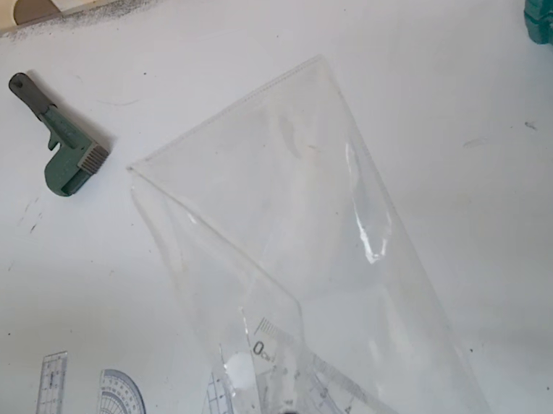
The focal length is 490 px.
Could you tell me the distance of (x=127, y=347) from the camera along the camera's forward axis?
1.260ft

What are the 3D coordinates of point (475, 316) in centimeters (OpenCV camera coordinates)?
(11.3, 5.8, 28.9)

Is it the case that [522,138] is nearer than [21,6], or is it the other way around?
[522,138]

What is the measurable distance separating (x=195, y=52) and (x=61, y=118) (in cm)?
16.1

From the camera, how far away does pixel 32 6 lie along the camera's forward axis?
63.8cm

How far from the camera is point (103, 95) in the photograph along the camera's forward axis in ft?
1.682

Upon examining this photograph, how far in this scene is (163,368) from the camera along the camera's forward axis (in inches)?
14.35

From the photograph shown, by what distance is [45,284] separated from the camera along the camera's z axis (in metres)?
0.448

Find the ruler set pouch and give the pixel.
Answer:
(302, 233)

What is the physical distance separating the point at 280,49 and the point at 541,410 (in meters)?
0.313

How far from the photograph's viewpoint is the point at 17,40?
2.102ft

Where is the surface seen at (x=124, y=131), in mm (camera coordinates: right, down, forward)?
(-153, -73, 478)

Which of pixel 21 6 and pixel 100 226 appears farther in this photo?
pixel 21 6

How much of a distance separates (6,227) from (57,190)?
0.299 feet

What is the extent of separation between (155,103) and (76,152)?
90 millimetres

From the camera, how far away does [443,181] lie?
0.323m

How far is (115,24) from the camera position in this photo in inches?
21.69

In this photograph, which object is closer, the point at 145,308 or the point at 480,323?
the point at 480,323
